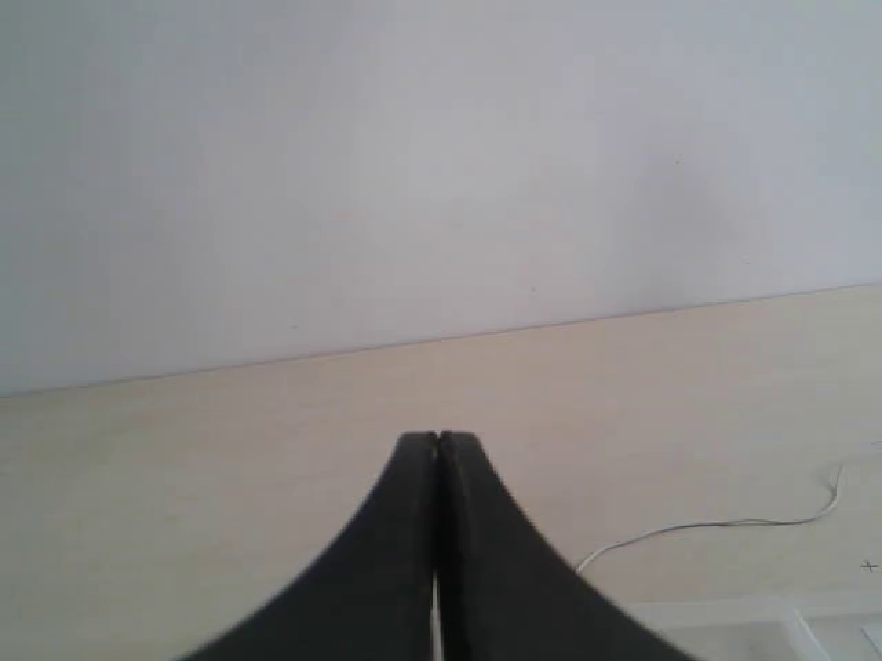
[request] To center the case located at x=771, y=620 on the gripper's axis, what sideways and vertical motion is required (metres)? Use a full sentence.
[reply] The alignment correction needed for the case located at x=771, y=620 in the gripper's frame is 0.172 m to the right and 0.211 m down.
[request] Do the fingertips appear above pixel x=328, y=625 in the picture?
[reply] Yes.
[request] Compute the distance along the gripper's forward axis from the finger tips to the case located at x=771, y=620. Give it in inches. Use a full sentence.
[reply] The gripper's remaining advance to be level with the case located at x=771, y=620 is 6.9 in.
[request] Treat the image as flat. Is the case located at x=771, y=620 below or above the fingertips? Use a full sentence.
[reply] The case located at x=771, y=620 appears below the fingertips in the image.
